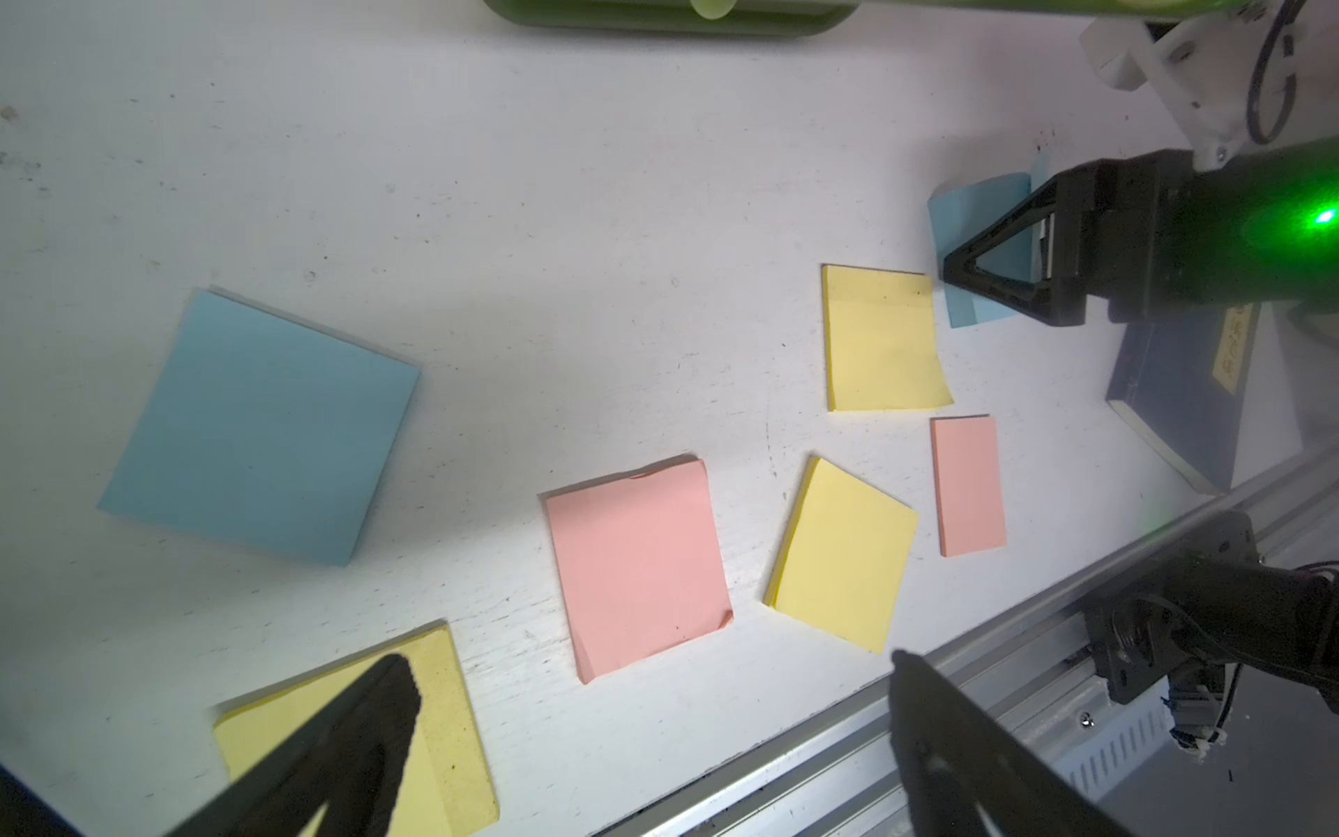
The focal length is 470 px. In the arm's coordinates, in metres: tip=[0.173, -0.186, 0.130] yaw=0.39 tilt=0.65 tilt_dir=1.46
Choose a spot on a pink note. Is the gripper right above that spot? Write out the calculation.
Pink note: at (634, 530)
Going straight down, the gripper lands at: (570, 560)
Offset right in the picture ≈ 0.029 m
Offset up in the picture ≈ 0.011 m
Picture right, in the arm's axes = (cos(yaw), sin(yaw)) = (cos(0.39), sin(0.39)) = (0.925, 0.380)
Picture up, in the arm's axes = (-sin(yaw), cos(yaw)) = (-0.380, 0.925)
Move = offset right · picture right + offset up · picture up = 0.029 · (0.925, 0.380) + 0.011 · (-0.380, 0.925) = (0.023, 0.021) m
New position = tip + move = (0.173, -0.186) + (0.023, 0.021) = (0.196, -0.165) m
Length of the move = √(0.023² + 0.021²) = 0.031 m
Lined up (within 0.02 m)? 0.031 ≥ 0.02, so no
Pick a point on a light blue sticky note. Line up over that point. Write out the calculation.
Light blue sticky note: at (253, 460)
Going straight down, the gripper lands at: (570, 560)
Offset right in the picture ≈ -0.117 m
Offset up in the picture ≈ 0.042 m
Picture right, in the arm's axes = (cos(yaw), sin(yaw)) = (cos(0.39), sin(0.39)) = (0.925, 0.380)
Picture up, in the arm's axes = (-sin(yaw), cos(yaw)) = (-0.380, 0.925)
Move = offset right · picture right + offset up · picture up = -0.117 · (0.925, 0.380) + 0.042 · (-0.380, 0.925) = (-0.124, -0.006) m
New position = tip + move = (0.173, -0.186) + (-0.124, -0.006) = (0.049, -0.192) m
Length of the move = √((-0.124)² + (-0.006)²) = 0.124 m
Lined up before moving (within 0.02 m)? 0.124 ≥ 0.02, so no
